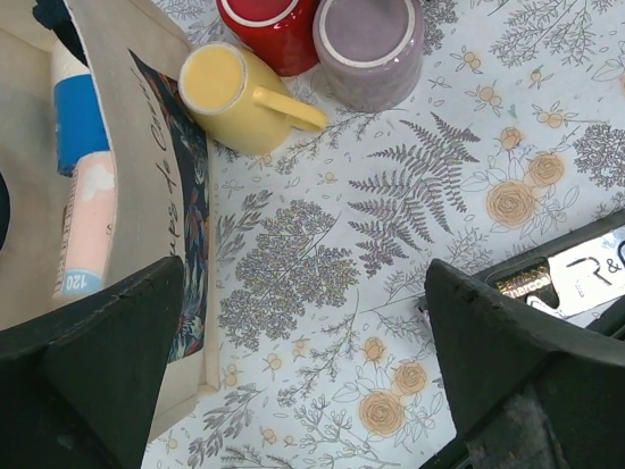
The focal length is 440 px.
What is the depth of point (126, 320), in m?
0.10
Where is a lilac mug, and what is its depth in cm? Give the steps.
Position in the image: (367, 24)
Opposite edges: (315, 42), (422, 35)
Apparent size = √((422 - 315)² + (42 - 35)²) = 107 px
True size ≈ 7.9 cm
Depth = focal length · true size / apparent size = 440 · 7.9 / 107 = 32.5 cm
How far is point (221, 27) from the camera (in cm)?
44.4
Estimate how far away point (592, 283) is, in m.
0.33
